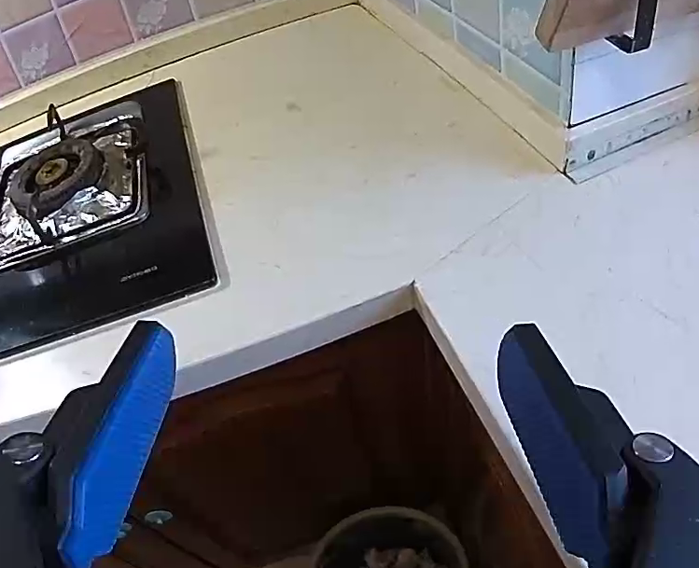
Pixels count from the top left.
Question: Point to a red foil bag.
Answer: not in frame

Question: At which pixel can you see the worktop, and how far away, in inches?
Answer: [636, 224], 19.2 inches

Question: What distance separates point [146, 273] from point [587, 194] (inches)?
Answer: 17.2 inches

